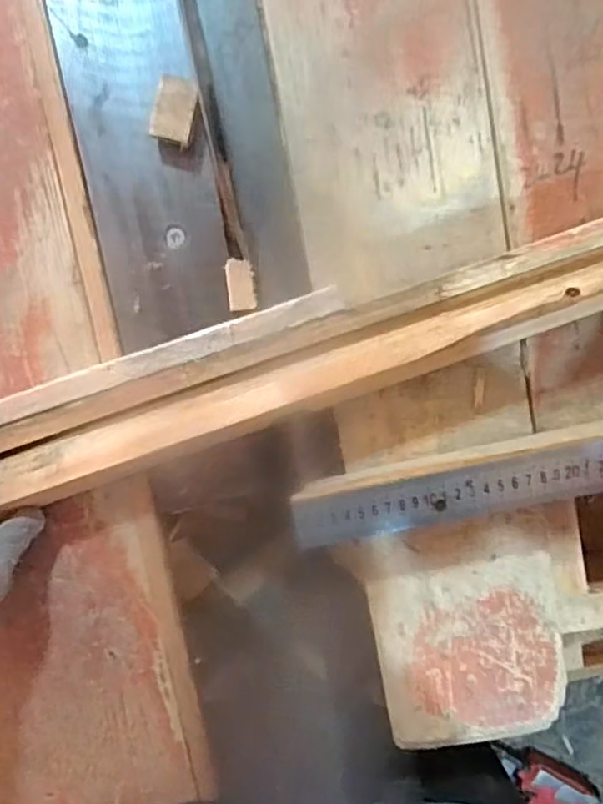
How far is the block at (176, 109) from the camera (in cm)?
43.6
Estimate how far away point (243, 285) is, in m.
0.45
